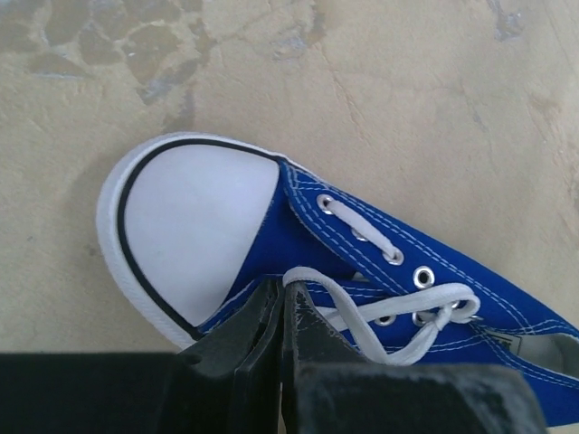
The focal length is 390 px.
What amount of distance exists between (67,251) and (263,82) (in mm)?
119

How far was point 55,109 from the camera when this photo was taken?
16.4cm

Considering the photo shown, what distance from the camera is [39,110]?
0.530 feet

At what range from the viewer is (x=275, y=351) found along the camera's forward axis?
0.085m

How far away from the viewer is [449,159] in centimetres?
23.7

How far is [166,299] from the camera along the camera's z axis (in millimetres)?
139

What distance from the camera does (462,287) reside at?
0.155 meters

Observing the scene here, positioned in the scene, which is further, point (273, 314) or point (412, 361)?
point (412, 361)

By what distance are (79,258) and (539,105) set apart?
0.307 m

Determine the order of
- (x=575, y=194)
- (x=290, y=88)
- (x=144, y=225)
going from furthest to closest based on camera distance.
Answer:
(x=575, y=194) → (x=290, y=88) → (x=144, y=225)

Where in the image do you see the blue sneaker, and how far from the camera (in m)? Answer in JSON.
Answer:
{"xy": [459, 298], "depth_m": 0.155}

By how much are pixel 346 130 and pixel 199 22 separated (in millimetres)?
91

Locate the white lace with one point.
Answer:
(422, 303)

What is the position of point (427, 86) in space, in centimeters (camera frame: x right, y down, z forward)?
(8.6, -8.1, 23.8)

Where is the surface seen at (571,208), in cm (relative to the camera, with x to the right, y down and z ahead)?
(20.6, -0.6, 27.3)

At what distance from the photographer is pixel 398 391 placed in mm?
31

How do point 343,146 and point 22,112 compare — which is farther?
point 343,146

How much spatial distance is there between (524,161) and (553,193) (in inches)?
1.35

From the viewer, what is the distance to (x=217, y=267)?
14.0 cm
